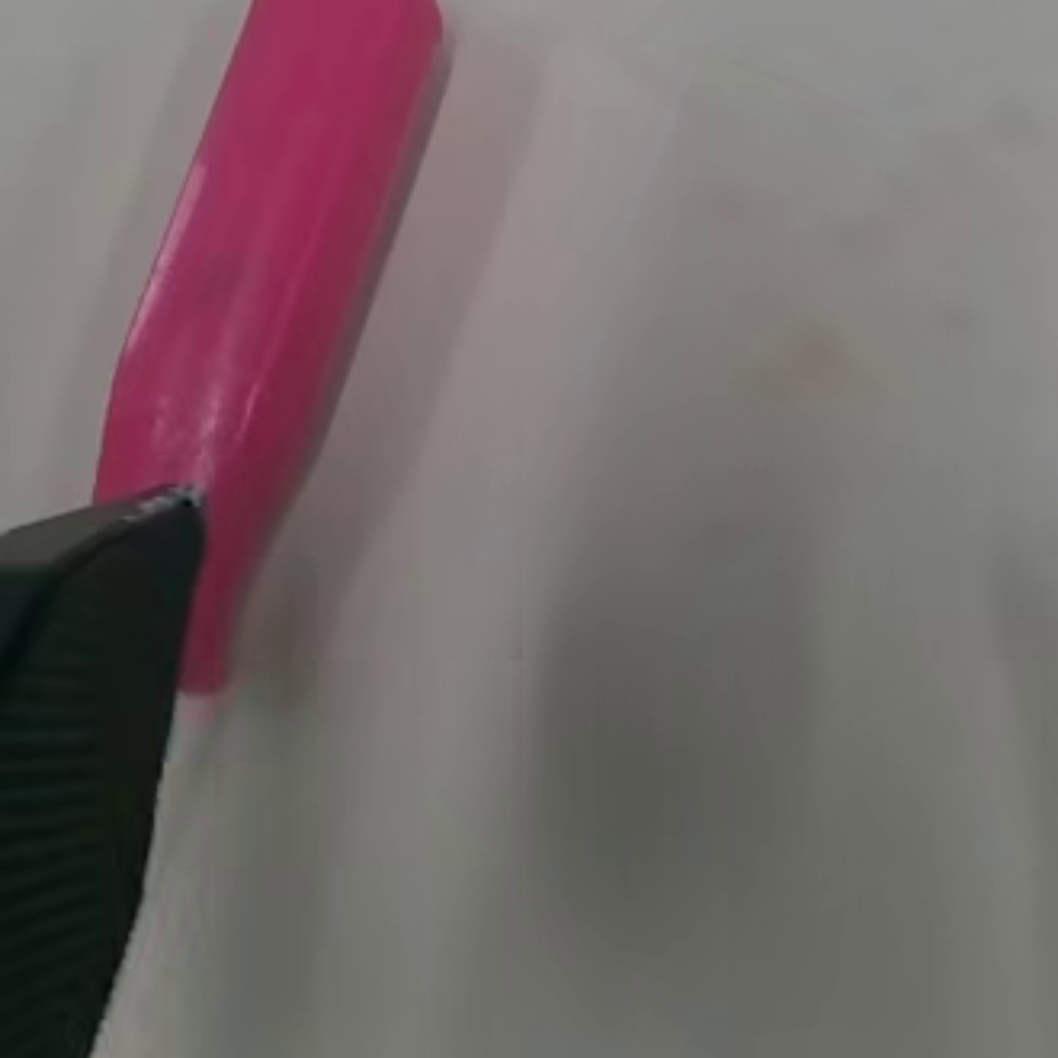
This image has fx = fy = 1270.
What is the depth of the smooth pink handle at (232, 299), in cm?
12.8
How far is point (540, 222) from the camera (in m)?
0.140
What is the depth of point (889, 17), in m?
0.148
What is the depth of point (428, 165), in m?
0.146
